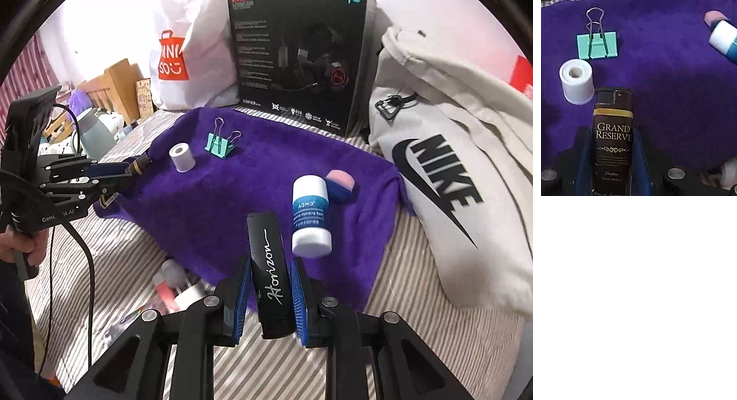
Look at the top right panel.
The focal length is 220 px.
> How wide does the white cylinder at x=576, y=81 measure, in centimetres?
2.8 cm
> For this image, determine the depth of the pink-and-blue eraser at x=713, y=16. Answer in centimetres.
27.0 cm
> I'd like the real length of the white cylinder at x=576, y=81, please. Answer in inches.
1.7 in
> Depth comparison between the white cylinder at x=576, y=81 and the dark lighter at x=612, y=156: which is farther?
The white cylinder
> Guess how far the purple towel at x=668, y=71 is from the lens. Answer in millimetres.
231 mm
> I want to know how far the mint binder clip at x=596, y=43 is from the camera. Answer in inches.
9.1 in
